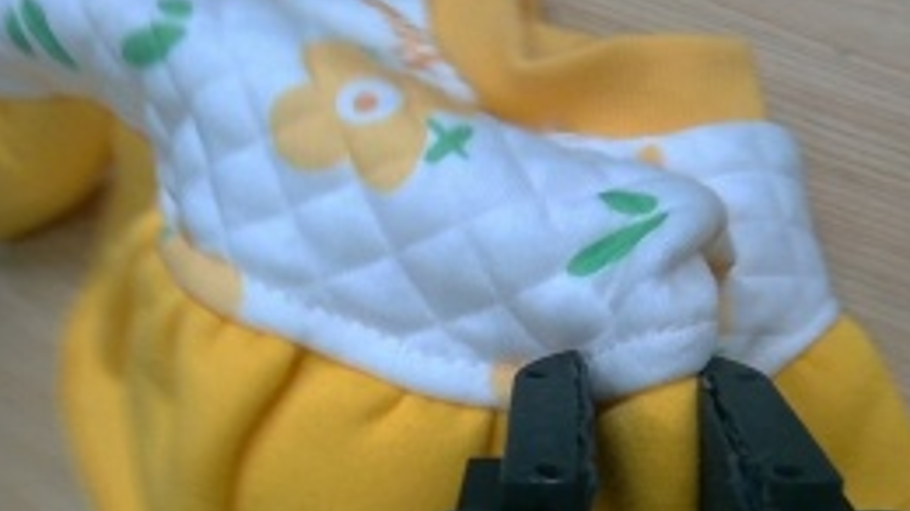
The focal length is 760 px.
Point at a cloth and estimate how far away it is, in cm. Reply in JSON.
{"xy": [439, 187], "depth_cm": 9.9}
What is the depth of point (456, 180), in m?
0.099
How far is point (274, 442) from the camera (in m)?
0.105
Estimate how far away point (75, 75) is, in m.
0.147
